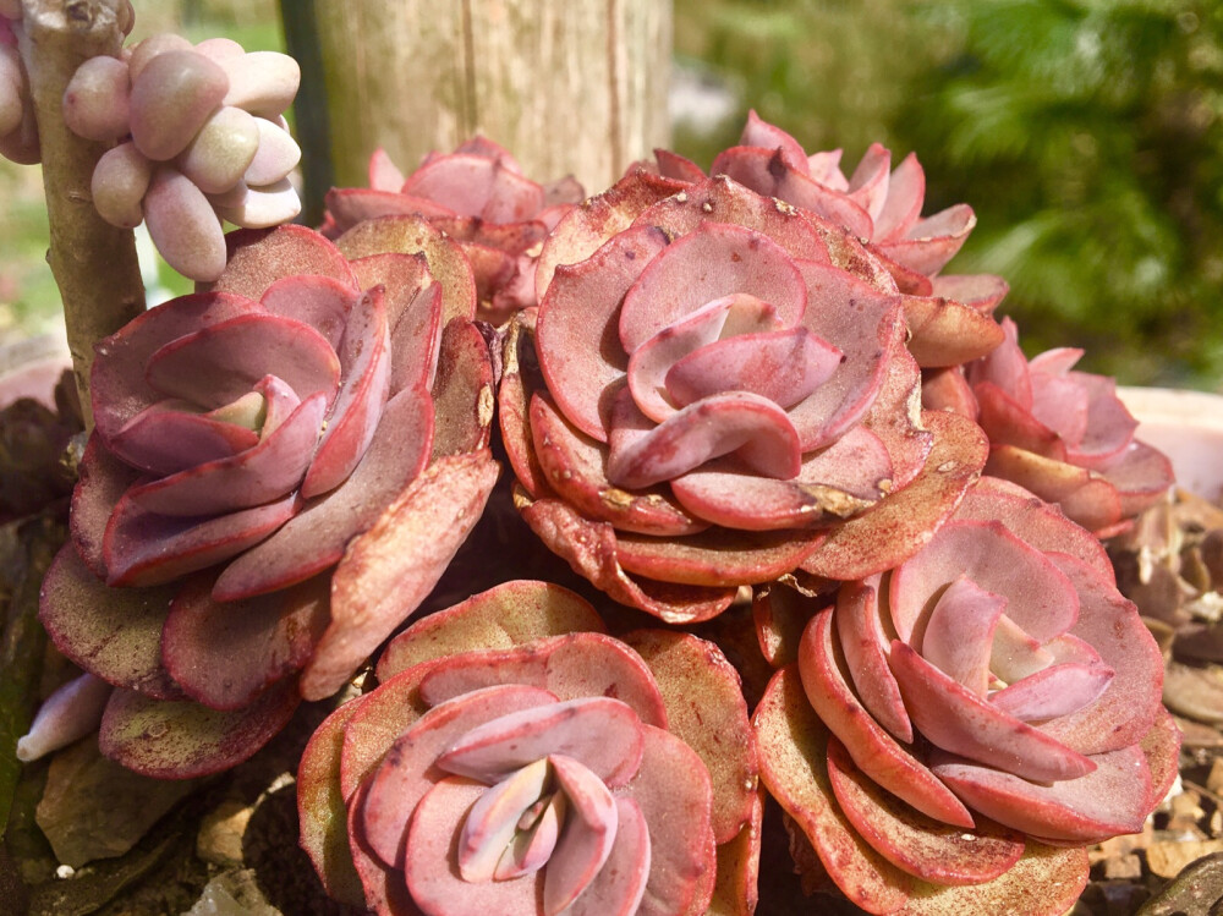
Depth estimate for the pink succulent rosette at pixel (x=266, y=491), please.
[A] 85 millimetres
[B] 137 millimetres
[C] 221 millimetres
C
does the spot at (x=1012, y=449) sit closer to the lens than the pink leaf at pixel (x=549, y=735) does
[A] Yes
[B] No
B
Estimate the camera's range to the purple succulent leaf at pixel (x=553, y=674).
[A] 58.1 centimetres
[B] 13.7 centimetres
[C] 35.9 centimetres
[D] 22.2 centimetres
D
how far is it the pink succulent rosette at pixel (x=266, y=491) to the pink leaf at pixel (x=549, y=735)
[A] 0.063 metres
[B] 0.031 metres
A
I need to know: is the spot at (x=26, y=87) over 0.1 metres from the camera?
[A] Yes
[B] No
A
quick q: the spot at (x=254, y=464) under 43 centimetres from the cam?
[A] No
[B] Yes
B
